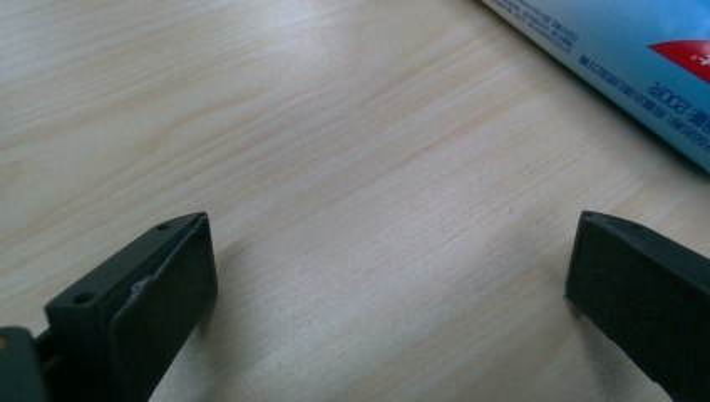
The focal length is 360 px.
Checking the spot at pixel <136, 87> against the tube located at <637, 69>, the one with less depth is the tube located at <637, 69>.
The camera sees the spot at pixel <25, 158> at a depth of 4.7 in.
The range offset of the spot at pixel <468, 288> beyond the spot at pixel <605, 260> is 1.0 in.
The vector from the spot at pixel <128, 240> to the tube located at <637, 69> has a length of 6.2 in.
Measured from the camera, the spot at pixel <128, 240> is 4.2 in away.
